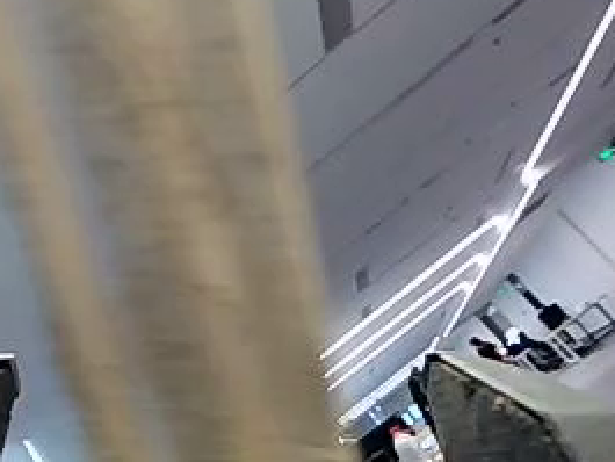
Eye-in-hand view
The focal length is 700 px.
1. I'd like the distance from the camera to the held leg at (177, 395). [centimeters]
About 8.8 centimeters.
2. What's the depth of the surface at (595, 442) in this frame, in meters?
Estimated at 0.071 meters.
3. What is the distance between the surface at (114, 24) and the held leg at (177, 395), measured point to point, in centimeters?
Roughly 4.8 centimeters in a straight line.
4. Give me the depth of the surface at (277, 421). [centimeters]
Roughly 8.9 centimeters from the viewpoint.
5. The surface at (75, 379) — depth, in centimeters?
I'd estimate 8.9 centimeters.
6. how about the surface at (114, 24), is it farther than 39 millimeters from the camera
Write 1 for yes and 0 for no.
1
